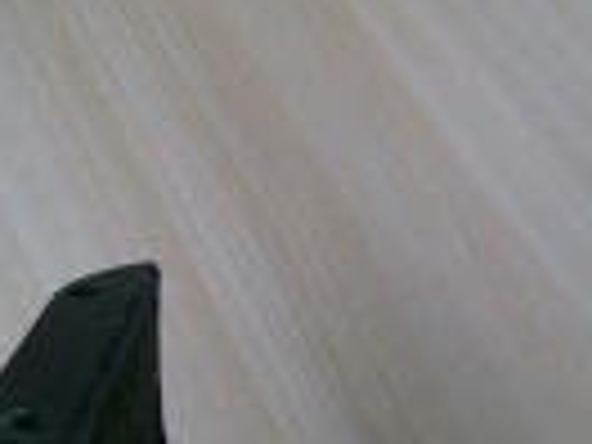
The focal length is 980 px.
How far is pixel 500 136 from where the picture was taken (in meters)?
0.185

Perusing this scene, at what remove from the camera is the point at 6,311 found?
0.186 m

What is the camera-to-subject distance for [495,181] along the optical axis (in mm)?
183

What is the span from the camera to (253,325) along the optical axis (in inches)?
7.08

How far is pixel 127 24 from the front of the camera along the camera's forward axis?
7.91 inches

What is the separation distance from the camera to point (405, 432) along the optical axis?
6.74 inches

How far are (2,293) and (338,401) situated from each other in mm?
68

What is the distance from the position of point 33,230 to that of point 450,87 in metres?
0.085

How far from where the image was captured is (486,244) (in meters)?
0.179

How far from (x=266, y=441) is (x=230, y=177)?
51mm

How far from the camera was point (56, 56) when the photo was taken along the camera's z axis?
0.659ft

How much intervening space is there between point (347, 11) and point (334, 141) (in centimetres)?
2.8

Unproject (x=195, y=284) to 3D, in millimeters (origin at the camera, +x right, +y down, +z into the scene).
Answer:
(-19, 12, 183)

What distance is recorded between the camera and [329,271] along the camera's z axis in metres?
0.181

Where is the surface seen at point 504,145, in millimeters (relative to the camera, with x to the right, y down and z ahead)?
(39, -14, 185)

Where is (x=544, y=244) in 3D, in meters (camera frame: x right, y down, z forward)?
(0.045, 0.004, 0.178)

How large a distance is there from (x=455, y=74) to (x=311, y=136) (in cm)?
3.0
